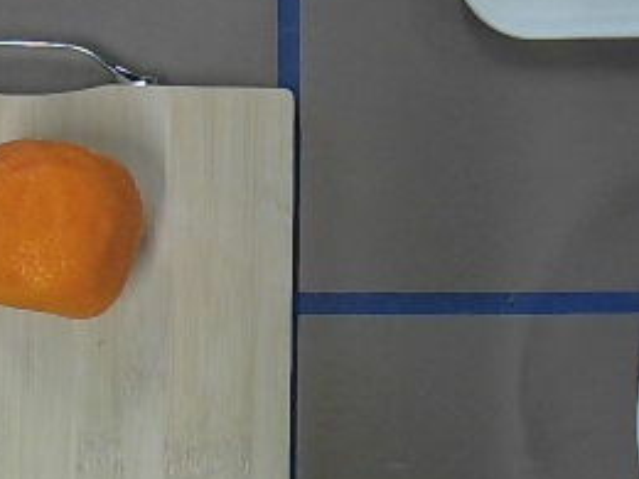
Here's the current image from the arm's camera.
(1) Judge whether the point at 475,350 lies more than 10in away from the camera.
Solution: yep
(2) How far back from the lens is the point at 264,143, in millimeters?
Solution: Approximately 499mm.
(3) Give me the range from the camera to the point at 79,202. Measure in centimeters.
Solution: That's 43.0cm.
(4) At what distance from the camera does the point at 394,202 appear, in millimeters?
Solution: Close to 514mm.
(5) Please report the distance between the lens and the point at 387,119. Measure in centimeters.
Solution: 51.4cm or so.
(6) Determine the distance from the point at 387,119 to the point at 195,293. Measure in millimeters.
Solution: Around 116mm.
